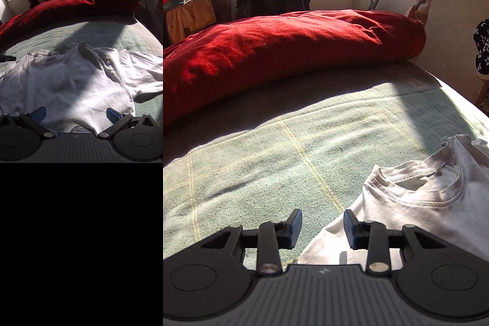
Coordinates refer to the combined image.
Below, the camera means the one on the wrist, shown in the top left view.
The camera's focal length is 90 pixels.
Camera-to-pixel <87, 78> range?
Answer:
231 mm.
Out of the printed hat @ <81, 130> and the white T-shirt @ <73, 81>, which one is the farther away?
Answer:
The white T-shirt.
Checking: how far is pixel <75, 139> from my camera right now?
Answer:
52 mm.
